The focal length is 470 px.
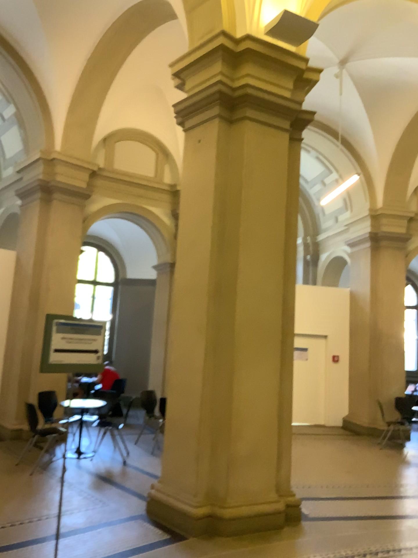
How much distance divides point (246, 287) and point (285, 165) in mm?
1413

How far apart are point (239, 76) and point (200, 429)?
3.54 meters

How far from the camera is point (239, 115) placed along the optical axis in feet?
15.6

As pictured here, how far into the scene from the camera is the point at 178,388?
14.9 feet

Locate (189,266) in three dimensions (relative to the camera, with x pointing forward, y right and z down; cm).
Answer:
(468, -19, -7)

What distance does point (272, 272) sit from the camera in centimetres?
480

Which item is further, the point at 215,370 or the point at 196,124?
the point at 196,124

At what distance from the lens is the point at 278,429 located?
4.76 m

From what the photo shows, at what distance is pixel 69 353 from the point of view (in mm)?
3342

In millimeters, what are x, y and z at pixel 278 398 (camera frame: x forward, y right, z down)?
(4809, 725, 1292)

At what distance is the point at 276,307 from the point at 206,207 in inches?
49.1

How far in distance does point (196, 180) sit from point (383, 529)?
386 cm

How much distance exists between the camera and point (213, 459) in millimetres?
4352

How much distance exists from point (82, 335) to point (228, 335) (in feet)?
5.16

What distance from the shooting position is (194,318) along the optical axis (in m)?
4.56

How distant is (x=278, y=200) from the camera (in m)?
4.87

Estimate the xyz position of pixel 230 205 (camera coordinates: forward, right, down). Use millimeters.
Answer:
(4648, 225, -675)

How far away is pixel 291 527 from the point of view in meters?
4.45

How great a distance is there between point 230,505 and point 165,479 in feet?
2.15

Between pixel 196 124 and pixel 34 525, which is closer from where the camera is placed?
pixel 34 525
